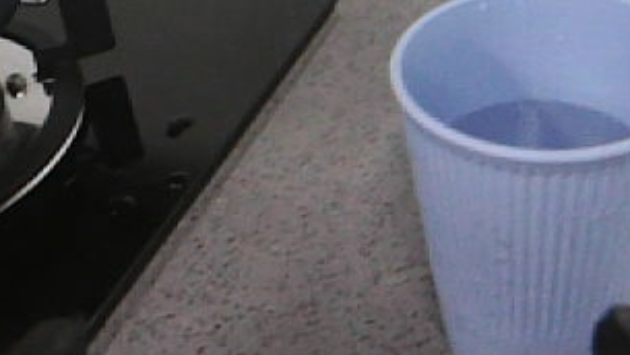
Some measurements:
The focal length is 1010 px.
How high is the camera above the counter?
It's 263 mm up.

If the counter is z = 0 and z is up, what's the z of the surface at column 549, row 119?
Its height is 69 mm.

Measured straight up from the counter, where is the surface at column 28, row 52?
It's 18 mm up.

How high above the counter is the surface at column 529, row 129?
It's 68 mm up.

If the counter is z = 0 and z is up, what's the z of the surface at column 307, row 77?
Its height is 0 mm.

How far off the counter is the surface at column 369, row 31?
It's 0 mm up.

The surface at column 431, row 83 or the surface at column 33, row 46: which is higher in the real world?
It's the surface at column 431, row 83.

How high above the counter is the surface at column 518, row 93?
It's 74 mm up.

